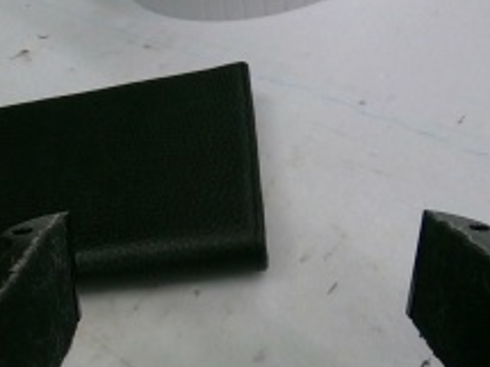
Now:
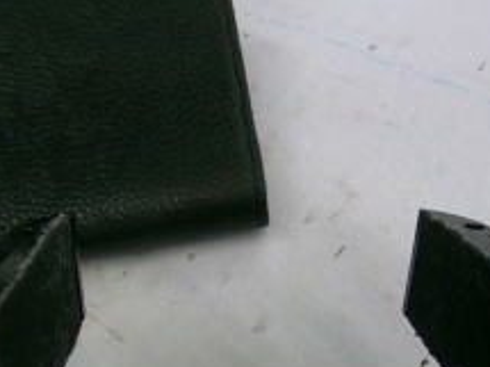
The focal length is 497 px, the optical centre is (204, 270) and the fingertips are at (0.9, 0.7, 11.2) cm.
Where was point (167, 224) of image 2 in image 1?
[175, 262]
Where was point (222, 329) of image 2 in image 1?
[225, 359]
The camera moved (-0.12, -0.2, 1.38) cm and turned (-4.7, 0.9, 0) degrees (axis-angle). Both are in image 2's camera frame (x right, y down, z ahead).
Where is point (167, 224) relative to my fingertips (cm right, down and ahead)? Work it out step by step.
Same point in image 1: (175, 262)
Lens distortion: small
Without the rotation = (175, 262) rotated by (4.7, -0.9, 0) degrees = (167, 221)
Disparity in y = 221 − 224 = -3 px, too small to triangulate
Estimated depth ≈ 14.4 cm
Right of the camera = (x − centre x) × depth ÷ focal length = (167 − 204) × 14.4 ÷ 497 = -1.1 cm
Down from the camera = (y − centre y) × depth ÷ focal length = (224 − 270) × 14.4 ÷ 497 = -1.3 cm
Offset = (right, down, depth) − fingertips = (-1.1, -1.3, 14.4) − (0.9, 0.7, 11.2) = (-2.0, -2.0, 3.2) cm
Is that point where the fingertips would close? no
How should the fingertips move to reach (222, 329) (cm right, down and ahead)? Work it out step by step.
Same point in image 1: (225, 359)
Lens distortion: small
Without the rotation = (225, 359) rotated by (4.7, -0.9, 0) degrees = (217, 317)
Disparity in y = 317 − 329 = -12 px
Pixels from centre = 317 − 270 = 47 px
Depth = (focal length × move down − pixels from centre × move ahead) ÷ disparity = (497 × (-0.2) − 47 × 1.38) ÷ (-12) = (-99.4 − 64.86) ÷ (-12) = -164.26 ÷ (-12) = 13.7 cm
Right of the camera = (x − centre x) × depth ÷ focal length = (222 − 204) × 13.7 ÷ 497 = 0.5 cm
Down from the camera = (y − centre y) × depth ÷ focal length = (329 − 270) × 13.7 ÷ 497 = 1.6 cm
Offset = (right, down, depth) − fingertips = (0.5, 1.6, 13.7) − (0.9, 0.7, 11.2) = (-0.4, 0.9, 2.5) cm
Is that point where the fingertips would close? no
